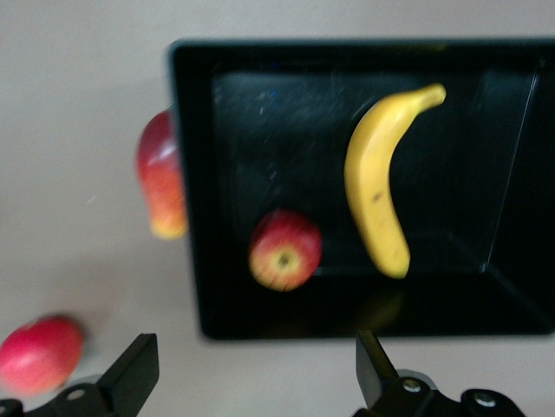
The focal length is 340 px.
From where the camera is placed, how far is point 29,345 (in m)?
0.353

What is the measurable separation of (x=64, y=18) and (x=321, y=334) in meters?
0.358

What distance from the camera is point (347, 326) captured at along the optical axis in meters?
0.314

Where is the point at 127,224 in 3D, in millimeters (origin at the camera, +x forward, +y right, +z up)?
(361, -164, -13)

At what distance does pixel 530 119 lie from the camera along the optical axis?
1.046ft

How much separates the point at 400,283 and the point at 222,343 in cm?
20.1

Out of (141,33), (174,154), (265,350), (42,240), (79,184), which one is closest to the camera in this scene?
(174,154)

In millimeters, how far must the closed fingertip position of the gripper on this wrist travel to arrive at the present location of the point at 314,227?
179

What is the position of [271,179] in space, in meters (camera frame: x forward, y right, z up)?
(0.345, -0.009, 0.034)

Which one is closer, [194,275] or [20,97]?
[194,275]

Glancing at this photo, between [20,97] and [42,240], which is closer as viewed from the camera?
[20,97]

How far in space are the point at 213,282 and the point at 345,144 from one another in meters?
0.187

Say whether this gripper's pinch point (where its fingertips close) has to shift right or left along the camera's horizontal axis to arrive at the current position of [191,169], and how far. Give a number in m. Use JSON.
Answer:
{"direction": "left", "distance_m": 0.058}

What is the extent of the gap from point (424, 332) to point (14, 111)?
43.4 cm

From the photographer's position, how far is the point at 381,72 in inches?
12.12

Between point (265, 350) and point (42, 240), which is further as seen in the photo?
point (265, 350)

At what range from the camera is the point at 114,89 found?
1.020ft

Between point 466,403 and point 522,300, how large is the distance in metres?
0.302

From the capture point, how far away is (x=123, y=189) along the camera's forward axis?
346mm

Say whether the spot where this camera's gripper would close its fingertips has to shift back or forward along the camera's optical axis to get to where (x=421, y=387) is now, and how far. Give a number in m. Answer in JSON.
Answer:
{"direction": "back", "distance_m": 0.062}

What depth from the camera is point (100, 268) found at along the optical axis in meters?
0.380

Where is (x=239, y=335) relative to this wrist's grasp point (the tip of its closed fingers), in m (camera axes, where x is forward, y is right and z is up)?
(0.141, -0.026, -0.050)

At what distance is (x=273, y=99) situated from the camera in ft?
1.037

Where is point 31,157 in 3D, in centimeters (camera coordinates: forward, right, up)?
(33.2, -24.8, 5.4)

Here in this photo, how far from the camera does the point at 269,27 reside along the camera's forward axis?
0.295 metres

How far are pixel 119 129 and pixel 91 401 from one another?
0.925 feet

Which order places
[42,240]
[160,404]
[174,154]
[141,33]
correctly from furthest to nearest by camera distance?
[160,404], [42,240], [141,33], [174,154]
